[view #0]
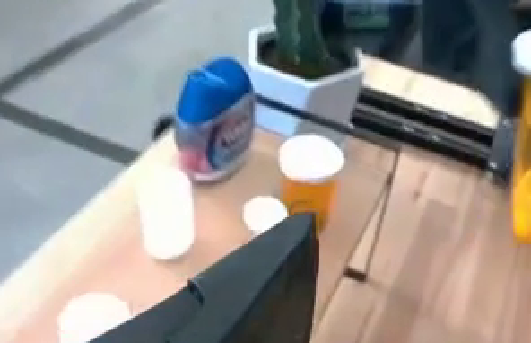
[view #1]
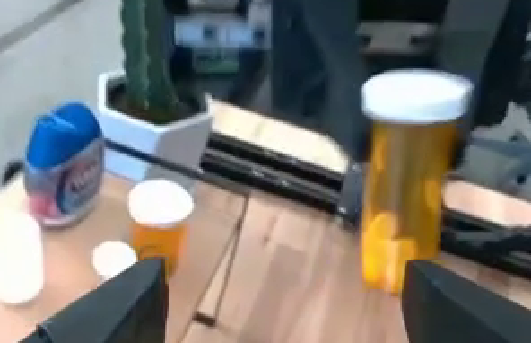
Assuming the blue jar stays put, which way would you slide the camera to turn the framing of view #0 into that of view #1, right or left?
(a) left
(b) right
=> (b) right
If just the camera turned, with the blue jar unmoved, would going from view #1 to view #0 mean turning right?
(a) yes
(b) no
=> (b) no
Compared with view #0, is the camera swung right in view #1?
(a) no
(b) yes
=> (b) yes
